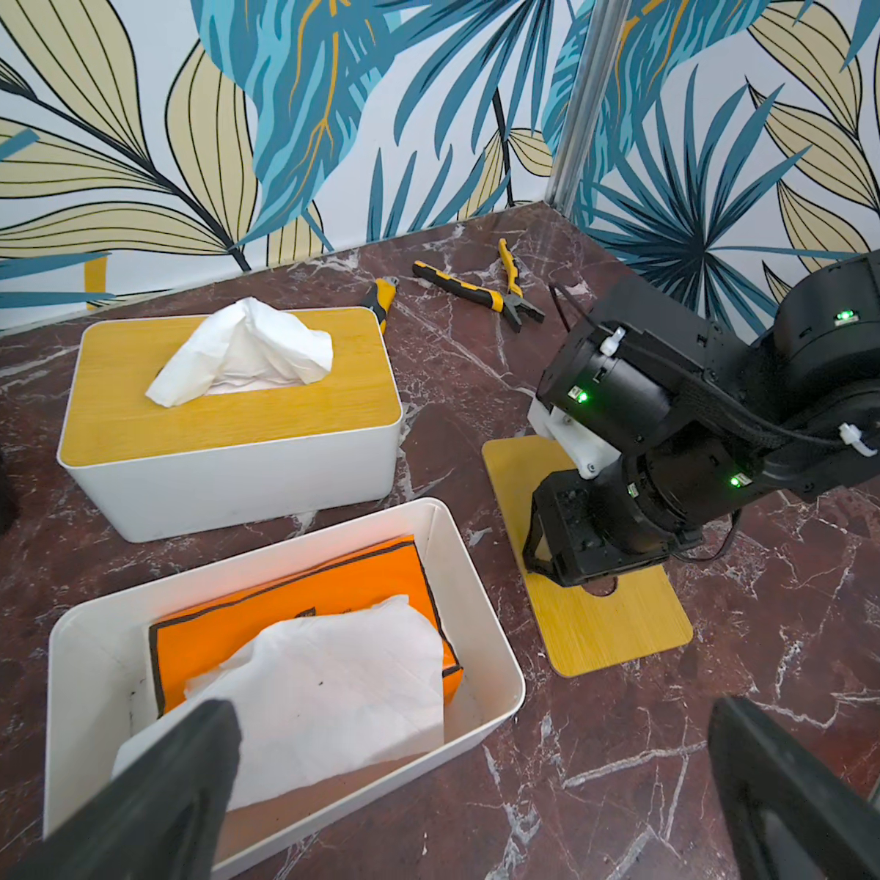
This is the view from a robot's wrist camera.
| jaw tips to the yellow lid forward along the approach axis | 0.221 m |
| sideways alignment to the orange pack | left by 0.146 m |
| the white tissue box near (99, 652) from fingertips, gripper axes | left by 0.196 m, down by 0.122 m and forward by 0.121 m |
